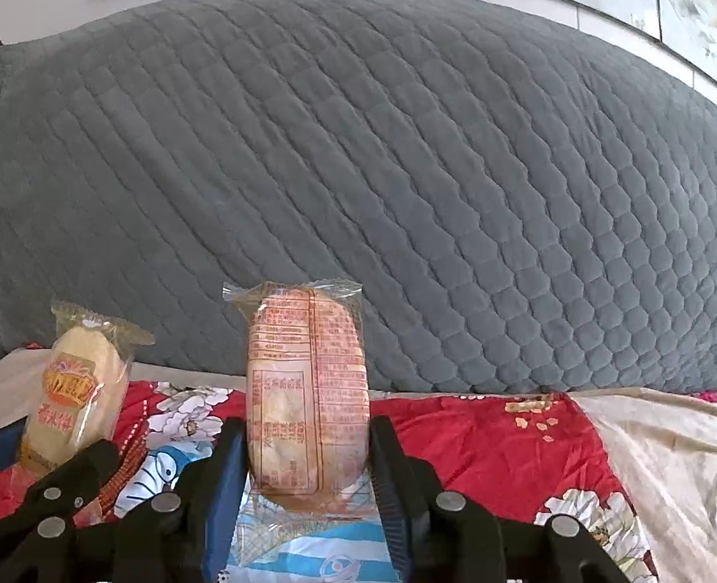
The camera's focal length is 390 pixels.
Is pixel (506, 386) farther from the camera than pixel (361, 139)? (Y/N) Y
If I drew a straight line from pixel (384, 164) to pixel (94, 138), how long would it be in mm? That's roughly 411 mm.
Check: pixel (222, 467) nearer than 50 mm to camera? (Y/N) N
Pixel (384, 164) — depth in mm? About 481 mm.
